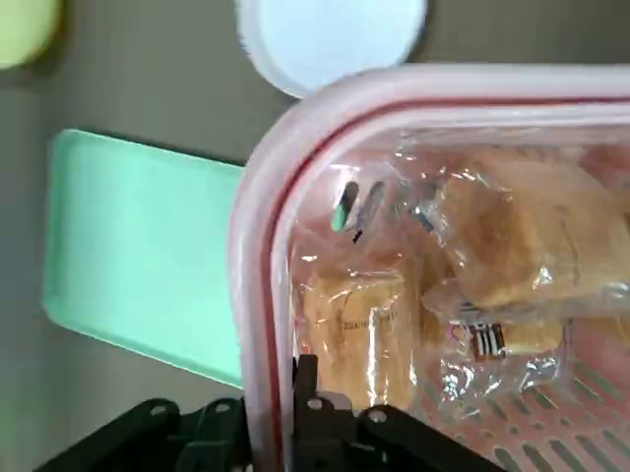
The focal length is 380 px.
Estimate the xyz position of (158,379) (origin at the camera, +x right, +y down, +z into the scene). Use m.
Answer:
(-0.211, 0.190, 0.509)

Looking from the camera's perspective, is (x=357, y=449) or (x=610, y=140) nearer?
(x=357, y=449)

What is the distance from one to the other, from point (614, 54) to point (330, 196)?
31.5 centimetres

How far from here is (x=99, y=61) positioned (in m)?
0.46

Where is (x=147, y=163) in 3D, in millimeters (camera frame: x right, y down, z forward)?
(-206, -90, 464)

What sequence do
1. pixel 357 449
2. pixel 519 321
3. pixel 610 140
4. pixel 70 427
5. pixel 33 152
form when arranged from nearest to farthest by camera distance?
pixel 357 449 → pixel 610 140 → pixel 519 321 → pixel 33 152 → pixel 70 427

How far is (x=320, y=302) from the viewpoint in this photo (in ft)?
0.72

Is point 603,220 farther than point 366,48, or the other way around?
point 366,48

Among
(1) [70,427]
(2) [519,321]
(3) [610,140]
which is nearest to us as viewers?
(3) [610,140]

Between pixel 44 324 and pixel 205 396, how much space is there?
262mm

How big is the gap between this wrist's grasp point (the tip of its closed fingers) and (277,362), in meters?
0.06

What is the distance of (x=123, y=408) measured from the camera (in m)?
0.53

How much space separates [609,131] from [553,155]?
12.9cm

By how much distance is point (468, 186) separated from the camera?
0.23 meters

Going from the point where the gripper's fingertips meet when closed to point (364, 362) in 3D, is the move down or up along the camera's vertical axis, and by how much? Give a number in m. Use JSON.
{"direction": "down", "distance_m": 0.023}

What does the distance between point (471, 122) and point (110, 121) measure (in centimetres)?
49.3

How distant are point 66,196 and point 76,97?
0.13 metres

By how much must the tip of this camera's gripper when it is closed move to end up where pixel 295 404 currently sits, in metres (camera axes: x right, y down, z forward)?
(0.002, -0.004, -0.041)

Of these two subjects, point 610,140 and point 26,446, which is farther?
point 26,446

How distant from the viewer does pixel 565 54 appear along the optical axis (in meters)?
0.35

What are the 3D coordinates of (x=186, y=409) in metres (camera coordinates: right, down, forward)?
(-0.173, 0.229, 0.505)

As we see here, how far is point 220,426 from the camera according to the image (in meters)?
0.10

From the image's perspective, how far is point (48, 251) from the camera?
0.52 meters

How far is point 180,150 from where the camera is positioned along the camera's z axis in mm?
453

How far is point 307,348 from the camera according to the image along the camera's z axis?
0.21m

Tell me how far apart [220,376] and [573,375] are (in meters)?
0.38

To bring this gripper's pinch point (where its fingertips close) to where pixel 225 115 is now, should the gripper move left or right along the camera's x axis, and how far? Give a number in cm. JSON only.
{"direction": "left", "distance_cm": 9.4}
